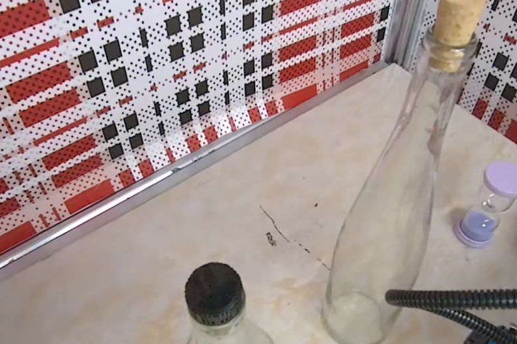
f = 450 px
Looking at the picture, what's the actual width of the black cap? Use a full sentence.
Answer:
To grasp the black cap, the gripper must open about 2.8cm.
As seen in the photo, which lies farther from the camera: the bottle near column 379, row 252 or the black cap? Use a full sentence.
Answer:
Comparing the black cap and the bottle near column 379, row 252, the more distant object is the bottle.
Find the distance between the black cap near column 214, row 285 and the bottle near column 379, row 252. Use a full sentence.
Answer:
Measured in 3D, the distance from the black cap near column 214, row 285 to the bottle near column 379, row 252 is 18.8cm.
